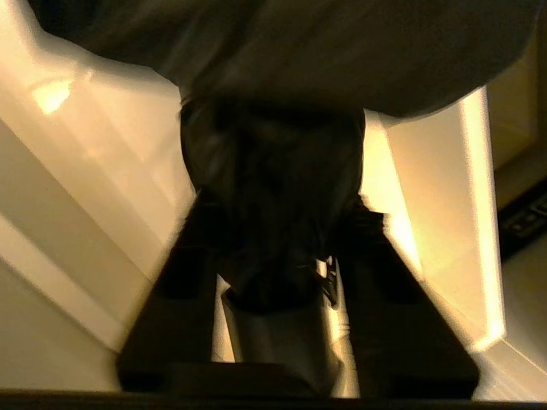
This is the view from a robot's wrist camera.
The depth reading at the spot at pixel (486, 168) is 18.7 cm.
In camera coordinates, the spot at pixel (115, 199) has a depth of 19.2 cm.
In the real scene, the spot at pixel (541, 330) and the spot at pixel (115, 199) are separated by 29.7 cm, point to point.
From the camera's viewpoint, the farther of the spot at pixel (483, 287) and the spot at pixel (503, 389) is the spot at pixel (503, 389).
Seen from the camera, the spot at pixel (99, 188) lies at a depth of 18.5 cm.
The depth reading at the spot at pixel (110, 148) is 17.9 cm.
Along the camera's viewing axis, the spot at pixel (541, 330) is 27.2 cm out.
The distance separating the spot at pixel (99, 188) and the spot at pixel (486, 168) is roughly 19.4 cm.
